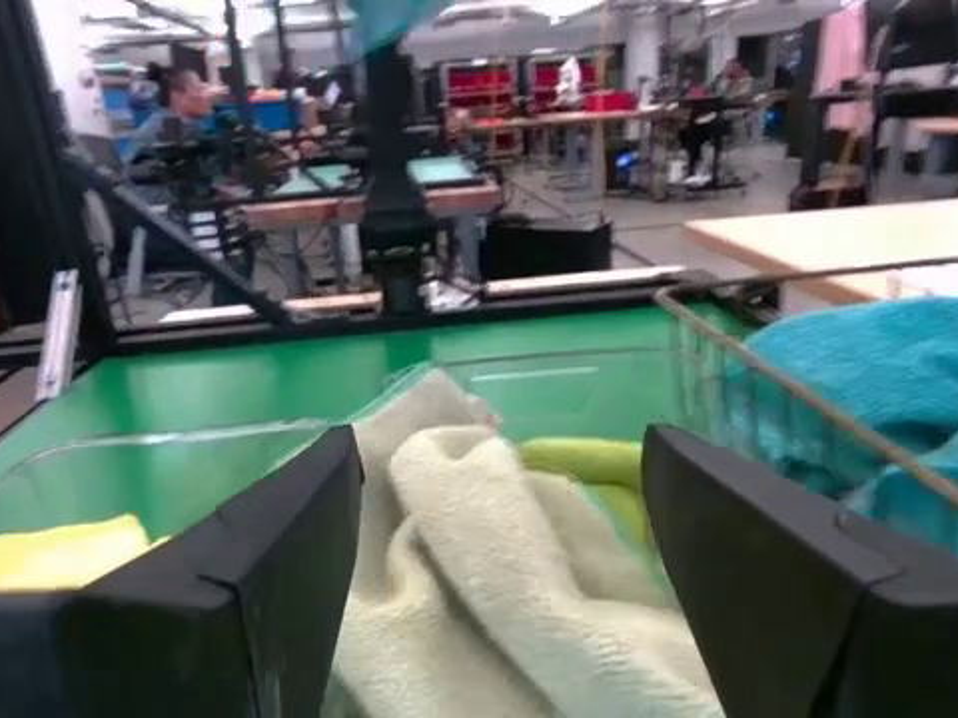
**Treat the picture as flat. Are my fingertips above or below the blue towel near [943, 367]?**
In the picture, the fingertips are below the blue towel near [943, 367].

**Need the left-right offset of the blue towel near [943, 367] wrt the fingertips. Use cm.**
Something like 20.5 cm to the right.

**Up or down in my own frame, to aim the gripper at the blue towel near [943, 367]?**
Move the gripper down.

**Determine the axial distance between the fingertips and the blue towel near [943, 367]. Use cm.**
About 15.9 cm along the axis.

